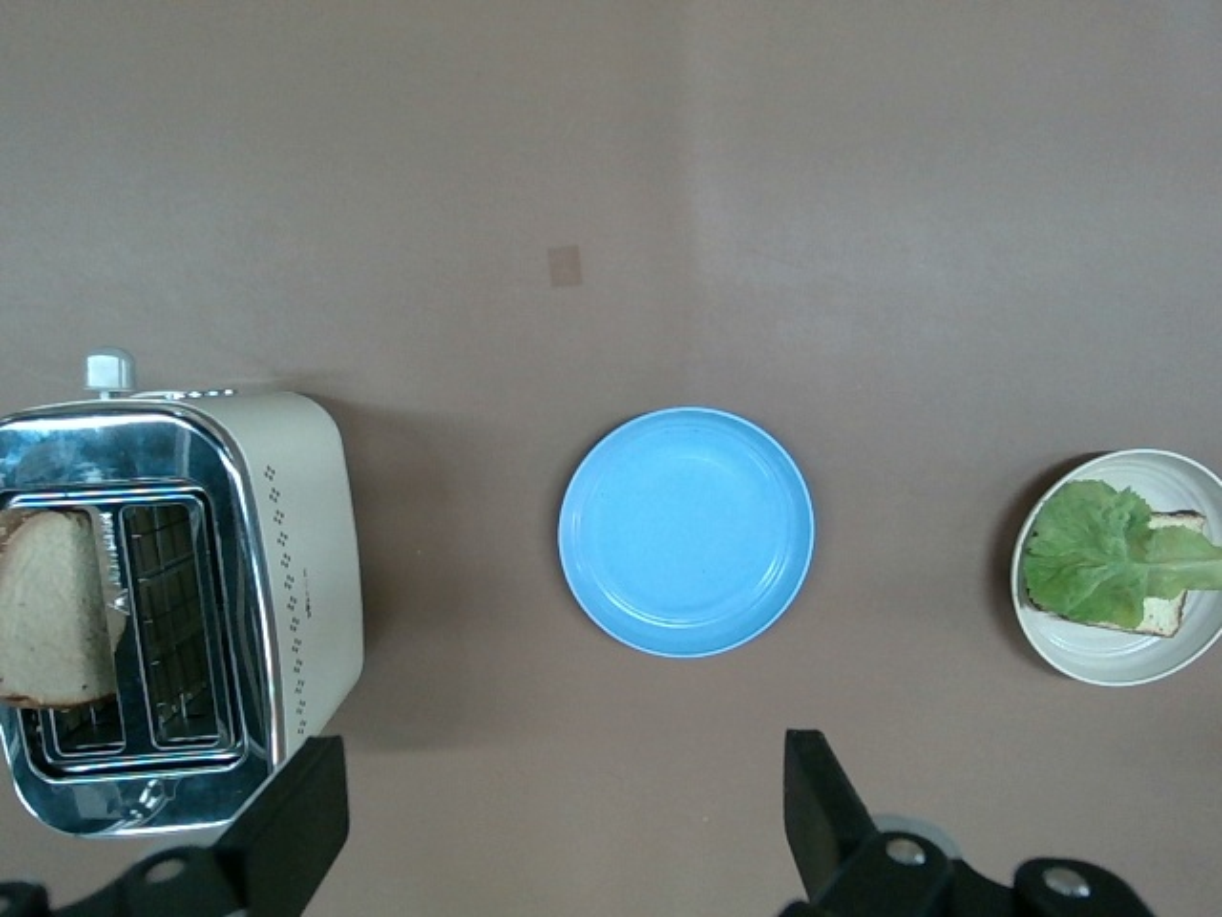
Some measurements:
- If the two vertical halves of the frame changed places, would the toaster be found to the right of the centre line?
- yes
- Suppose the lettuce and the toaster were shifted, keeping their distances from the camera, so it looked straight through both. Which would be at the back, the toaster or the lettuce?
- the lettuce
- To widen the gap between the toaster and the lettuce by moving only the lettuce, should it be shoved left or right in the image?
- right
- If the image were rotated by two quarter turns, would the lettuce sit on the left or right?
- left
